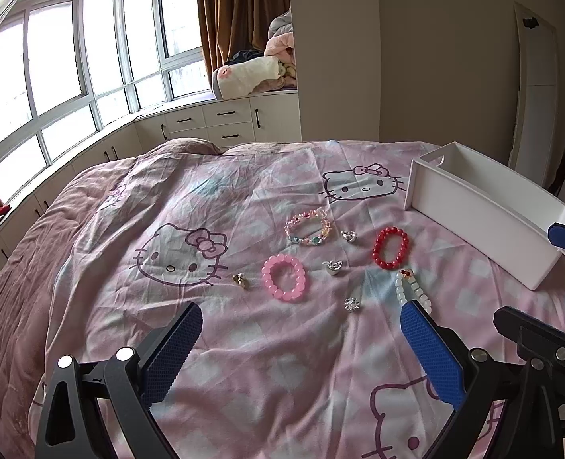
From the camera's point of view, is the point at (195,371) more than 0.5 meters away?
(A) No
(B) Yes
A

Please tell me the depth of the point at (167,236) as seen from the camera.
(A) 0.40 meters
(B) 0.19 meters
A

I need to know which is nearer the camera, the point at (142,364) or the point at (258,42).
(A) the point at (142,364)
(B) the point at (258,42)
A

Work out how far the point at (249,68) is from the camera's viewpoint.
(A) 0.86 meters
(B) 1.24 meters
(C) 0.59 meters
B

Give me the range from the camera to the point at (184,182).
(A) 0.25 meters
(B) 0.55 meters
B

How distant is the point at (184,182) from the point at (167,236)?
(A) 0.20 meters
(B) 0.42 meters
A

